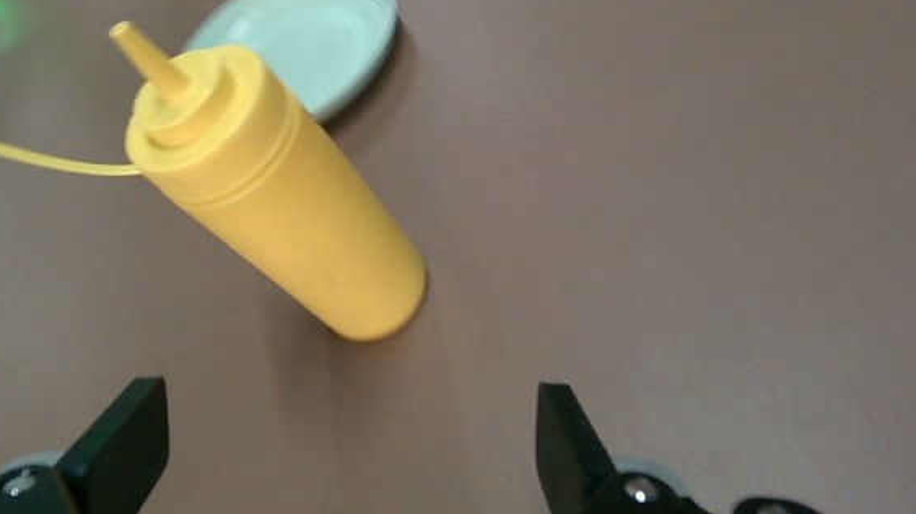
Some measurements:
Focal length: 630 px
Q: Which side of the yellow bottle located at (223, 139) is its far side from the gripper, left or right, as the camera sees it?
A: left
Q: A person stands in front of the camera, facing it. Which of their hands, left or right, is farther from the mint-green plate located at (318, 17)?
A: left
Q: Someone sees this photo directly on a screen. Which half, left or right, should they look at to find the part of the mint-green plate located at (318, 17)?
A: left
